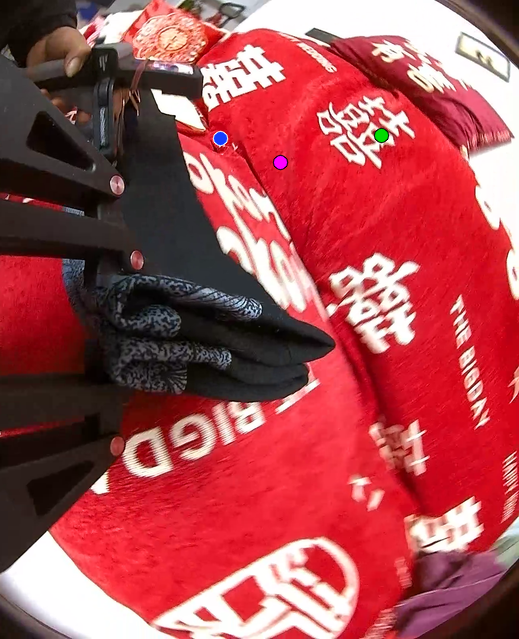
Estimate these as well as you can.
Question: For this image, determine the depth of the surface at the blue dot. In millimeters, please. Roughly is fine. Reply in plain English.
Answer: Its depth is about 612 millimeters.

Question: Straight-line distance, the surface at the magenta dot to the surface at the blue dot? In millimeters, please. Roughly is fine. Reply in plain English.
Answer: Close to 254 millimeters.

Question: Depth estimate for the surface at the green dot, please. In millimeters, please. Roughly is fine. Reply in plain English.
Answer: That's 432 millimeters.

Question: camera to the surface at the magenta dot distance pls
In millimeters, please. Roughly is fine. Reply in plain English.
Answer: The camera is 513 millimeters from the surface at the magenta dot.

